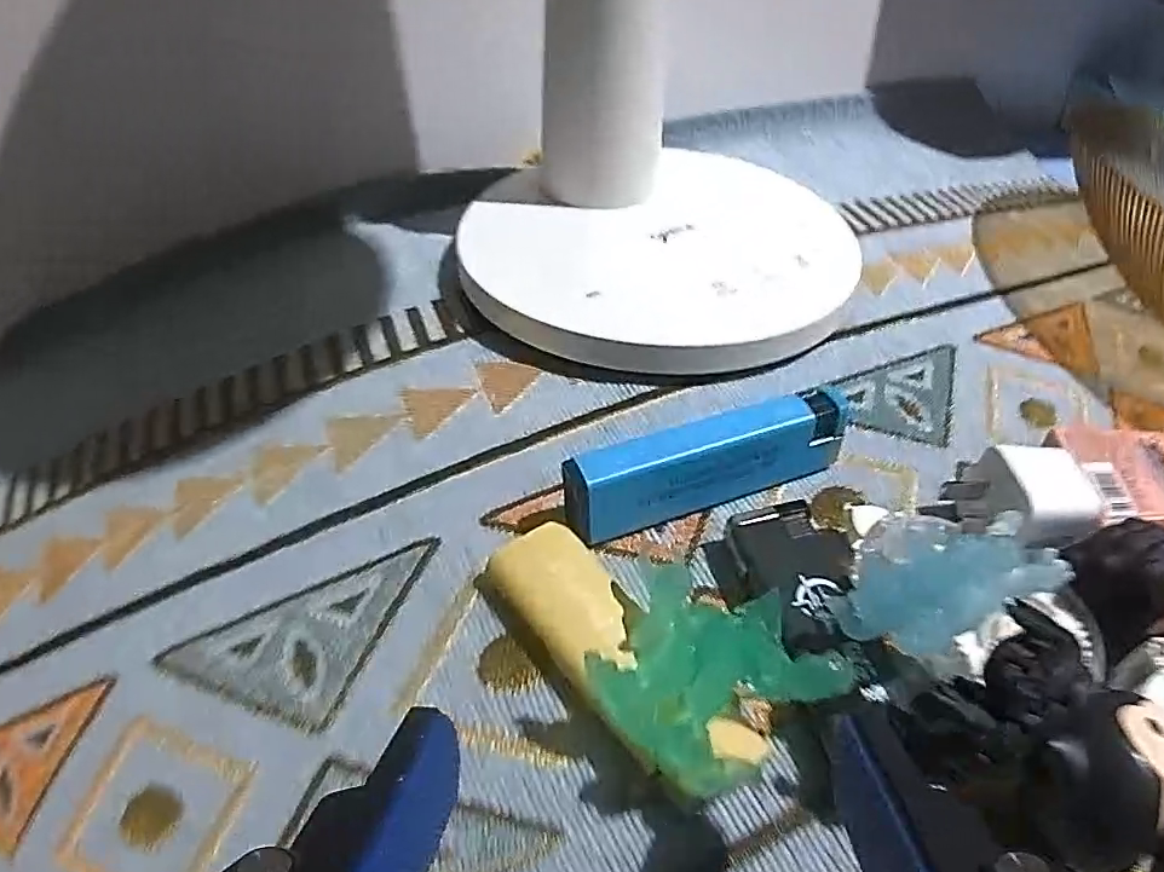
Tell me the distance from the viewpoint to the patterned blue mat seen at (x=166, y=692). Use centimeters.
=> 15.8 centimeters
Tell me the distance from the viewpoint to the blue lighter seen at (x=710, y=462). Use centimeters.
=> 18.7 centimeters
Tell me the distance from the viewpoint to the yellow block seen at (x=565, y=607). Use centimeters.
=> 16.7 centimeters
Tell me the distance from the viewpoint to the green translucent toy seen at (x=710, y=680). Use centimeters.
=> 14.6 centimeters
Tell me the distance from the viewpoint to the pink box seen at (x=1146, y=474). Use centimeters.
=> 19.2 centimeters
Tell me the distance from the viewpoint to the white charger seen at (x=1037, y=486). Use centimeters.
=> 17.6 centimeters
